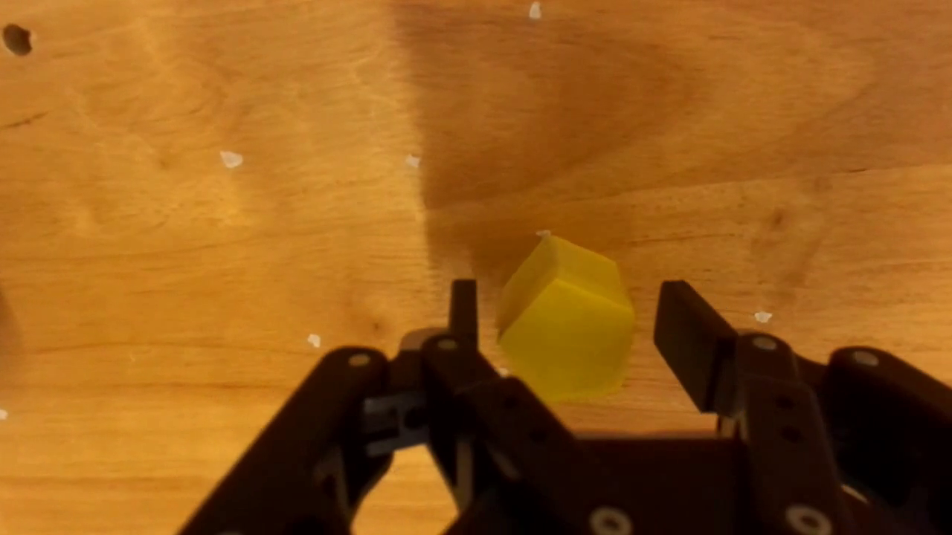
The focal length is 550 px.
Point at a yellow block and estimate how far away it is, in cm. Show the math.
Pixel: (573, 335)
Edges: (498, 306), (633, 338)
Span in pixels = √((633 − 498)² + (338 − 306)²) = 139 px
Physical span ≈ 4.1 cm
Depth = focal length × physical span ÷ span in pixels = 550 × 4.1 ÷ 139 = 16.2 cm
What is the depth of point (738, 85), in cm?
16.3
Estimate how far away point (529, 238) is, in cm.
18.4
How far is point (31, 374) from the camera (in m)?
0.227
